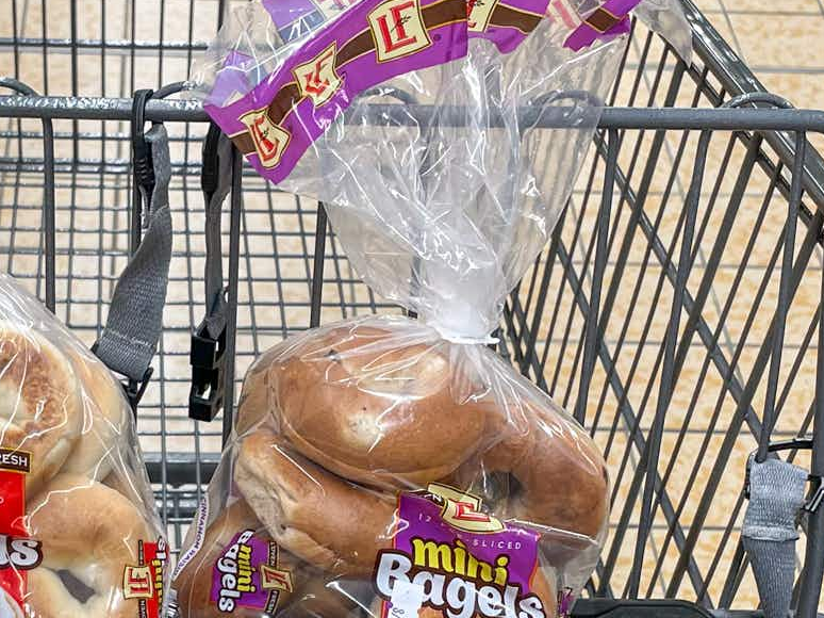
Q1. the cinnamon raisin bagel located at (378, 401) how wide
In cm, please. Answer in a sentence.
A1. The real-world width of the cinnamon raisin bagel located at (378, 401) is close to 7.2 cm.

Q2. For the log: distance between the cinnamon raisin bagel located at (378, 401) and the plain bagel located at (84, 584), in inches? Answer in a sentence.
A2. The real-world distance between the cinnamon raisin bagel located at (378, 401) and the plain bagel located at (84, 584) is approximately 4.5 in.

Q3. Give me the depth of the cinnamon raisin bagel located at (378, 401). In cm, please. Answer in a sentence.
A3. The z-distance from the camera to the cinnamon raisin bagel located at (378, 401) is 62.7 cm.

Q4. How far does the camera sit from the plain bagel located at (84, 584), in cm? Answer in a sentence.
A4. The plain bagel located at (84, 584) lies at roughly 60.2 cm from the camera.

